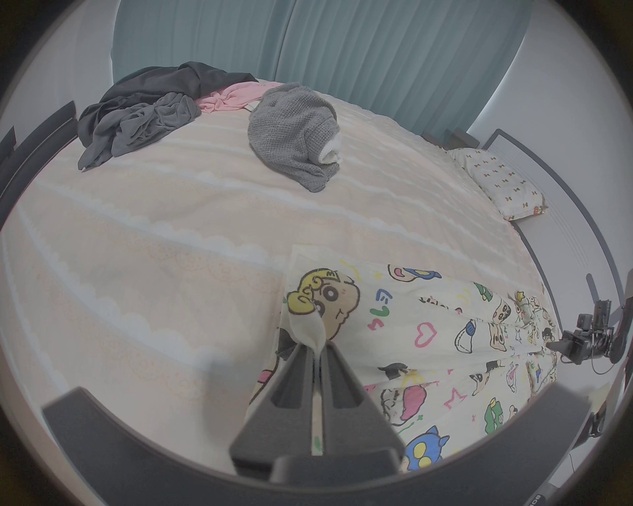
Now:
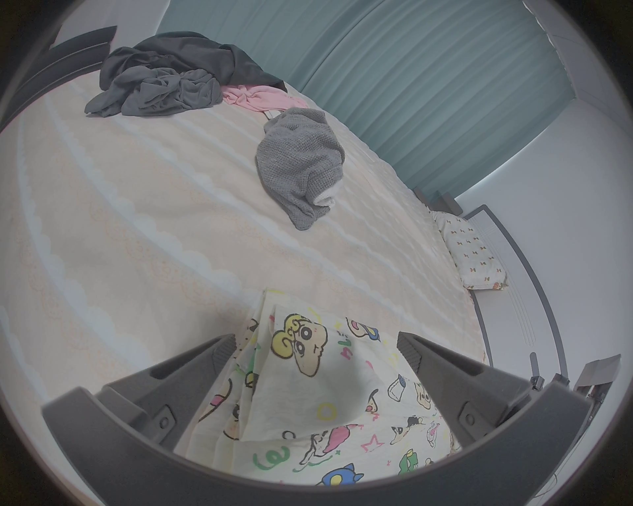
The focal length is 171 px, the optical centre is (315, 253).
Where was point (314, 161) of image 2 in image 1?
[305, 121]
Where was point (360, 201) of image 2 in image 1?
[369, 154]
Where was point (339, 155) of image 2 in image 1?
[328, 110]
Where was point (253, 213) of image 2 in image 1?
[263, 188]
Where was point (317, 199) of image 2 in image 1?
[321, 155]
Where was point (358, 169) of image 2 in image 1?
[357, 127]
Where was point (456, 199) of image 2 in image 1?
[468, 131]
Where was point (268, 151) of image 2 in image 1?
[258, 130]
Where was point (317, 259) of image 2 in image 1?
[341, 213]
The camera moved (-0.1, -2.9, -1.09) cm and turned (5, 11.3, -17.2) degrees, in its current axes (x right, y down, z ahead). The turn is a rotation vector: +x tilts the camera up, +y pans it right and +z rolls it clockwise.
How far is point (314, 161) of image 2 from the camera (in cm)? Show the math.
Same point in image 1: (305, 121)
Lens distortion: too large to triangulate
Depth ≈ 19.0 cm
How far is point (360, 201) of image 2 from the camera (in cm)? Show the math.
Same point in image 1: (369, 154)
Lens distortion: too large to triangulate
Depth ≈ 36.8 cm
